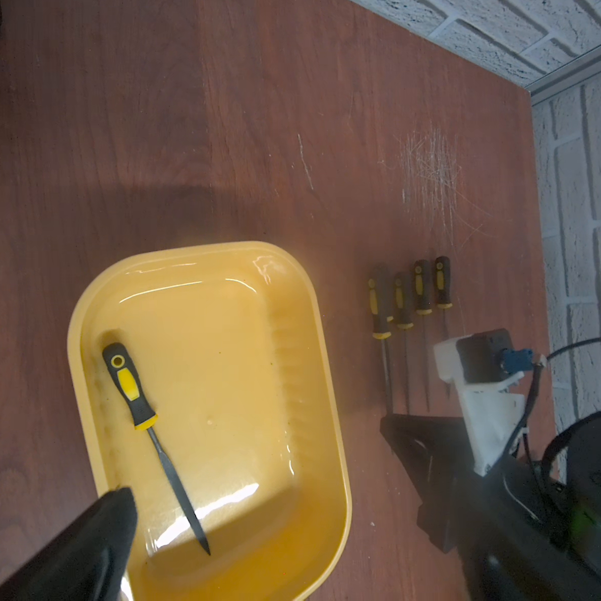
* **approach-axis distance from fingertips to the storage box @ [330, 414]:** 143 mm
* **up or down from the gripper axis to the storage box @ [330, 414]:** down
